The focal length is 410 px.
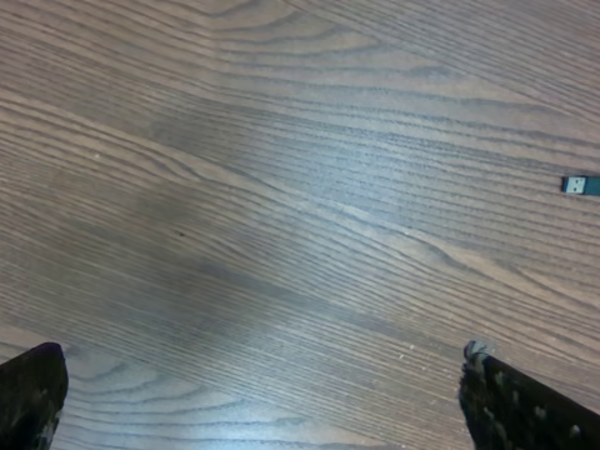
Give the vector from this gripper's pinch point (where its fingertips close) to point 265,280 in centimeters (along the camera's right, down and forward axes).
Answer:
(-1.8, 0.7, 20.6)

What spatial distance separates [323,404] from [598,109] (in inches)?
11.97

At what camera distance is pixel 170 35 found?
280 mm

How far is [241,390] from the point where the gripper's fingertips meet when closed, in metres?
0.232

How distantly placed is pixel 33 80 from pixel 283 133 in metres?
0.181

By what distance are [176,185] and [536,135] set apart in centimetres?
27.0

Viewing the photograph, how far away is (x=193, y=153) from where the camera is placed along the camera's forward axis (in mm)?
288

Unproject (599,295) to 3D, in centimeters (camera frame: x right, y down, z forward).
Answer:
(23.1, 5.5, 33.1)

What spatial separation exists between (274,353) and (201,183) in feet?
0.452

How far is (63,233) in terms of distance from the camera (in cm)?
28.1

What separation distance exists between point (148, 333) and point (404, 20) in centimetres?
29.5

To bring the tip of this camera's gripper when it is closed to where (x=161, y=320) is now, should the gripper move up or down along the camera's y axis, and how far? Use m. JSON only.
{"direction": "down", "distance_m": 0.037}

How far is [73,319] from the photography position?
28.7 cm

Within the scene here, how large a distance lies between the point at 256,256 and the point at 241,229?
0.076 ft

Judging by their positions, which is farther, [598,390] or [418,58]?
[598,390]

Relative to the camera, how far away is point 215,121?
28.8 cm

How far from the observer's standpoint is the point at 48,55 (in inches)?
10.68

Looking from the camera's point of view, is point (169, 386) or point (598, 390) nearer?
point (169, 386)

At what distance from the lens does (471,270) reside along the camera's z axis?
0.318 meters

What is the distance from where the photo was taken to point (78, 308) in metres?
0.287

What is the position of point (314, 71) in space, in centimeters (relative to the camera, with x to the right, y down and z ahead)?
(1.0, -11.0, 29.3)

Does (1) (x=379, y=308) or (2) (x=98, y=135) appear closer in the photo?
(2) (x=98, y=135)

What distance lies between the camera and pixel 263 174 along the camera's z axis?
29.4 centimetres

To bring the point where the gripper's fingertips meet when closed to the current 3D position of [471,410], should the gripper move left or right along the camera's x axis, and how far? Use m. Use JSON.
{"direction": "right", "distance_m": 0.047}

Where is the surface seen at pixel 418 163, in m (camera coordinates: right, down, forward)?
(0.086, -0.046, 0.307)
